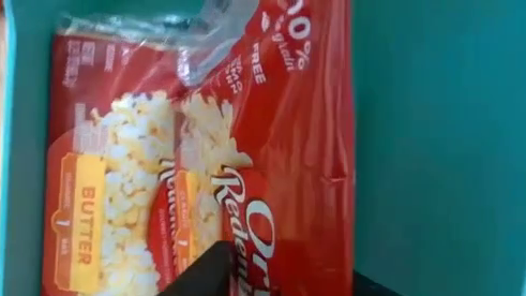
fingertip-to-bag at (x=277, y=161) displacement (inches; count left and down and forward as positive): [0.0, -1.5, -0.9]
